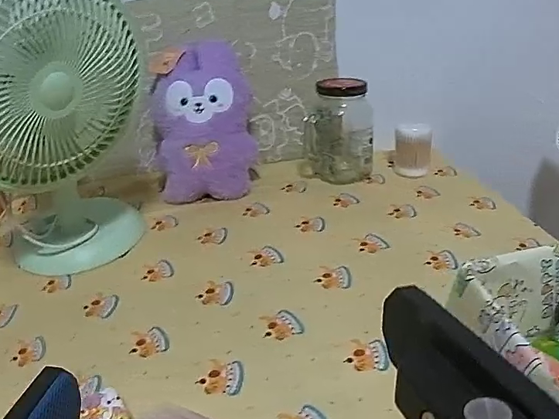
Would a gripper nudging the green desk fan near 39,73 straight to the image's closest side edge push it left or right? left
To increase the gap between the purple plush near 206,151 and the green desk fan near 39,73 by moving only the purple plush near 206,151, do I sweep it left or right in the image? right
